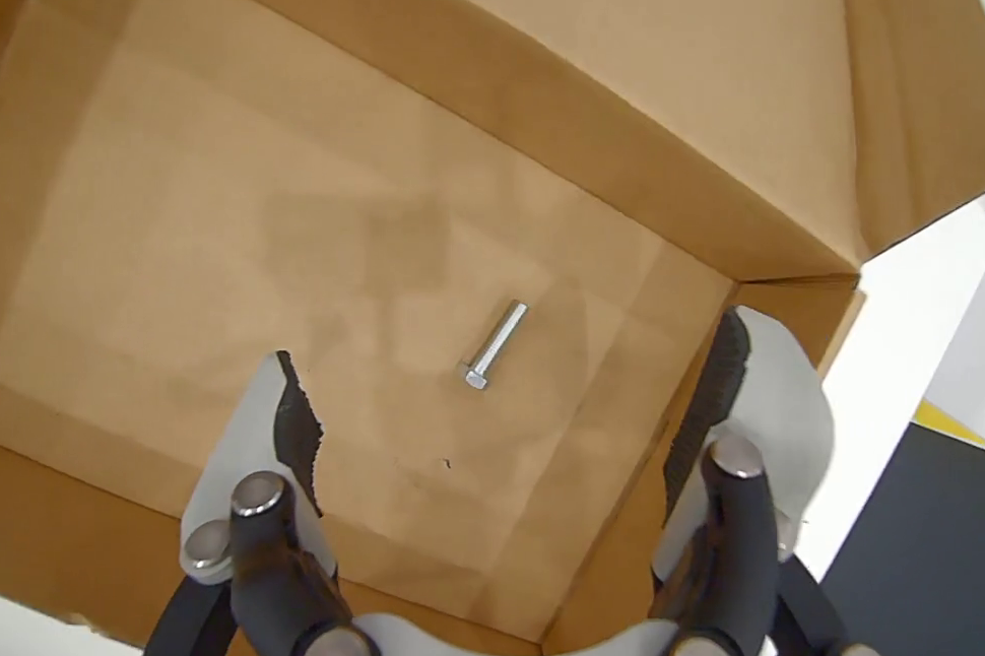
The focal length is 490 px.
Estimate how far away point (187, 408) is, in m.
0.198
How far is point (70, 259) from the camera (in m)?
0.183
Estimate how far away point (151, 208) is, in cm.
18.5
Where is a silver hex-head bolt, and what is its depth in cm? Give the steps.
Position in the image: (494, 346)
Edge pixels: (468, 384), (513, 302)
Size in the image = √((513 - 468)² + (384 - 302)²) = 94 px
Real size ≈ 3.9 cm
Depth = focal length × real size / size in the image = 490 × 3.9 / 94 = 20.3 cm
